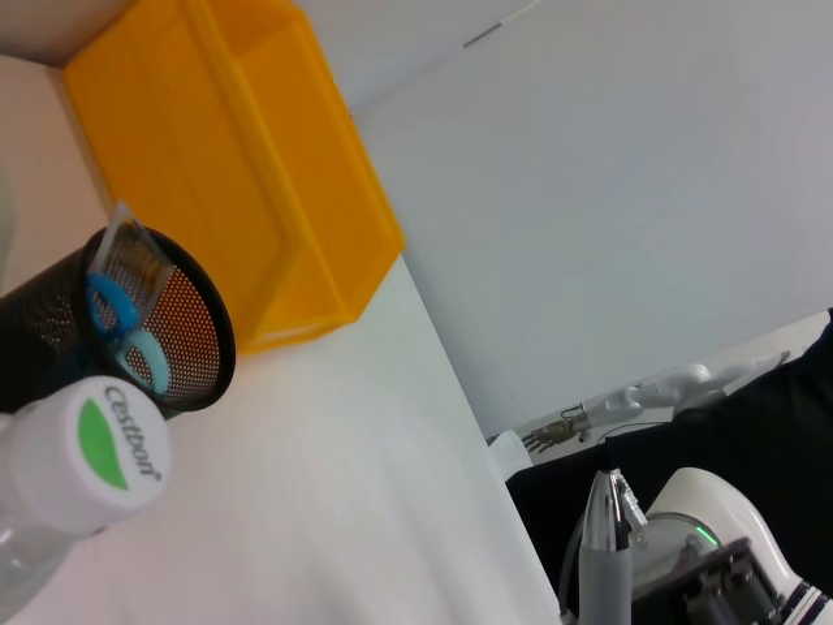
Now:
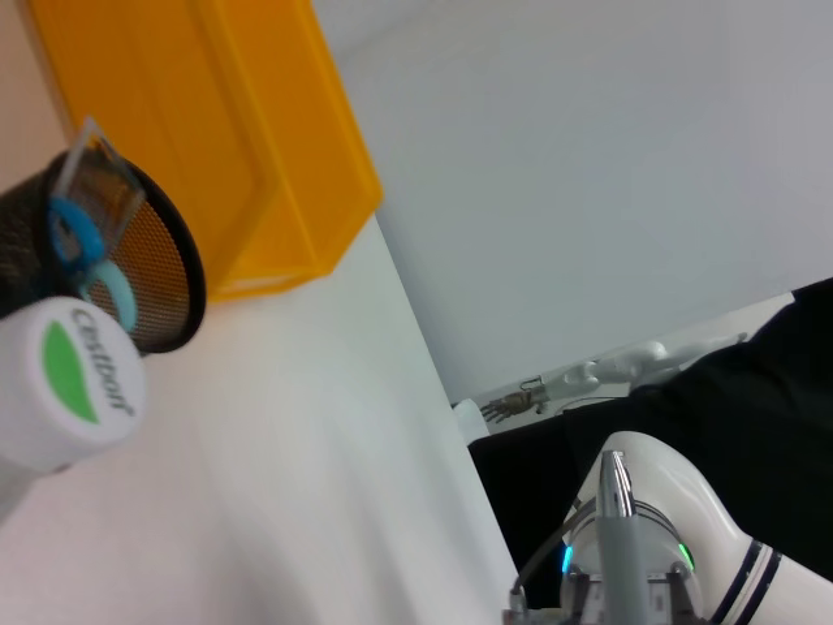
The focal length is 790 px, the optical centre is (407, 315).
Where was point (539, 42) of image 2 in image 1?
[554, 82]
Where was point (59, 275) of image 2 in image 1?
[98, 344]
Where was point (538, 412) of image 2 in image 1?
[581, 440]
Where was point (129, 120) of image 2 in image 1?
[161, 188]
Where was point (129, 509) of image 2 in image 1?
[172, 559]
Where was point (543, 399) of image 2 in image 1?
[585, 426]
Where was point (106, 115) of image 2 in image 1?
[139, 184]
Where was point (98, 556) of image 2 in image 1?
[144, 606]
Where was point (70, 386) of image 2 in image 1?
[104, 457]
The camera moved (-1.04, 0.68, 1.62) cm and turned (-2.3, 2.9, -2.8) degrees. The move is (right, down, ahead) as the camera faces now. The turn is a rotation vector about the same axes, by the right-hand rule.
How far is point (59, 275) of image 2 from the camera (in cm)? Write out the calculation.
Same point in image 1: (98, 344)
Lens distortion: small
Without the rotation = (98, 344) rotated by (2.3, -2.9, 2.8) degrees = (51, 296)
Parallax in y = 296 - 275 = 21 px
Pixels from centre = 296 - 315 = -19 px
Depth = (focal length · move down - pixels from centre · move ahead) / parallax = (790 · 0.68 - (-19) · 1.62) / 21 = (537.2 - (-30.78)) / 21 = 567.98 / 21 = 27.0 cm
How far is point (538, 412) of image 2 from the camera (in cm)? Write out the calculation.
Same point in image 1: (581, 440)
Lens distortion: small
Without the rotation = (581, 440) rotated by (2.3, -2.9, 2.8) degrees = (533, 414)
Parallax in x = 533 - 538 = -5 px, too small to triangulate
Estimated depth ≈ 247.9 cm
